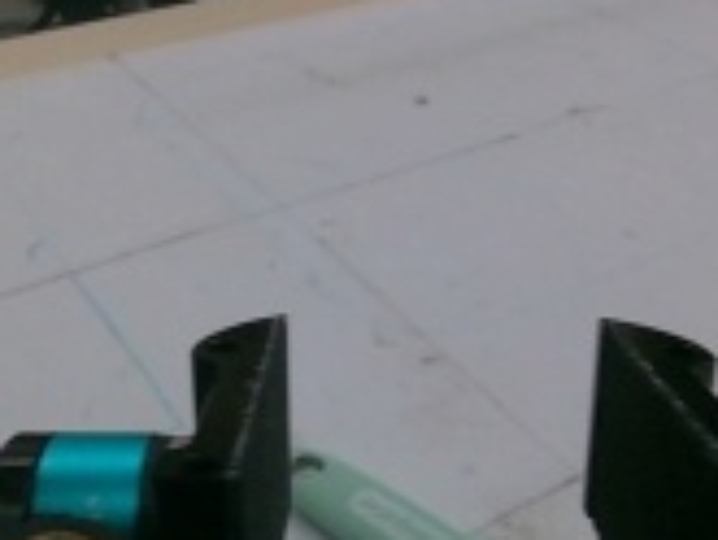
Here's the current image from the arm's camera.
Q: The spot at pixel 524,372 is it farther from camera than the spot at pixel 524,23?
A: No
Q: How far is the spot at pixel 459,293 from me, looking through this camera? In centimetres, please. Number only.
A: 24.8
Q: Please report the distance between the lens and the spot at pixel 633,6. In centimetres, please. Number only.
A: 43.0
Q: How far away from the viewer does the spot at pixel 150,498 sit? In centimetres, please. Number only.
A: 7.6
Q: So how far away from us is the spot at pixel 511,381 in this picture? In centimetres, please. Number only.
A: 22.1
Q: Is the spot at pixel 528,10 more distant from the camera than 58 centimetres?
A: No
